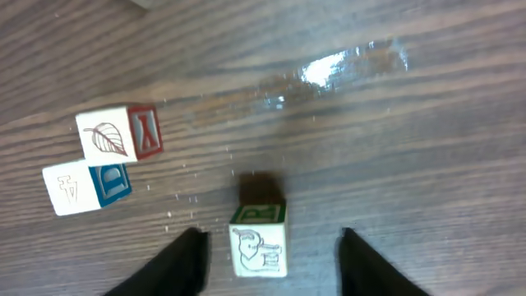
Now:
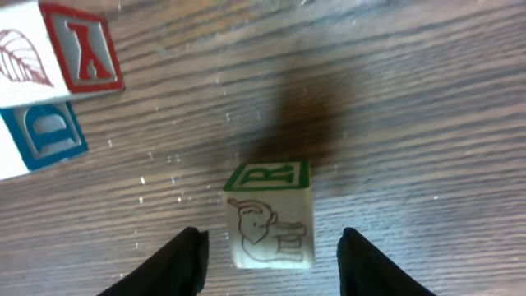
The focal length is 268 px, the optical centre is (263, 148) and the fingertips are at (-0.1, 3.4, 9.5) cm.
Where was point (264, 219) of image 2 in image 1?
[255, 242]
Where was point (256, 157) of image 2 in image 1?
[250, 200]
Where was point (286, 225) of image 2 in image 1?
[269, 247]
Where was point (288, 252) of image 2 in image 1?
[270, 264]
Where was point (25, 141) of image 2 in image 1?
[100, 187]
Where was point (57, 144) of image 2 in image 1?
[115, 188]
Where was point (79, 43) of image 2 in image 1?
[142, 127]
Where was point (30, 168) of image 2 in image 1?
[101, 205]
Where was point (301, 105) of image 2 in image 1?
[281, 167]
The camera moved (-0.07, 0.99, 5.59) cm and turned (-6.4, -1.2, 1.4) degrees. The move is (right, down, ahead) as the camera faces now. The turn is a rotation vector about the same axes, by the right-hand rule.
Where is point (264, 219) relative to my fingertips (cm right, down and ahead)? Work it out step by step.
In image 1: (255, 242)
Lens distortion: small
Corrected for the turn = (255, 242) rotated by (6.4, 1.2, -1.4) degrees = (263, 210)
Shift in y = 210 - 219 = -9 px, too small to triangulate
Depth by eye ≈ 8.7 cm
Right of the camera = (x - centre x) × depth / focal length = (264 - 263) × 8.7 / 268 = 0.0 cm
Down from the camera = (y - centre y) × depth / focal length = (219 - 148) × 8.7 / 268 = 2.3 cm
Offset = (right, down, depth) - fingertips = (0.0, 2.3, 8.7) - (-0.1, 3.4, 9.5) = (0.1, -1.1, -0.8) cm
Is that point where the fingertips would close? maybe
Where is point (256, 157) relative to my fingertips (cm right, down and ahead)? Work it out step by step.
In image 1: (250, 200)
Lens distortion: small
Corrected for the turn = (250, 200) rotated by (6.4, 1.2, -1.4) degrees = (257, 170)
Shift in y = 170 - 157 = 13 px
Pixels from centre = 170 - 148 = 22 px
Depth = (focal length × move down - pixels from centre × move ahead) / shift = (268 × 0.99 - 22 × 5.59) / 13 = (265.32 - 122.98) / 13 = 142.34 / 13 = 10.9 cm
Right of the camera = (x - centre x) × depth / focal length = (256 - 263) × 10.9 / 268 = -0.3 cm
Down from the camera = (y - centre y) × depth / focal length = (157 - 148) × 10.9 / 268 = 0.4 cm
Offset = (right, down, depth) - fingertips = (-0.3, 0.4, 10.9) - (-0.1, 3.4, 9.5) = (-0.2, -3.0, 1.4) cm
Is that point where the fingertips would close? no
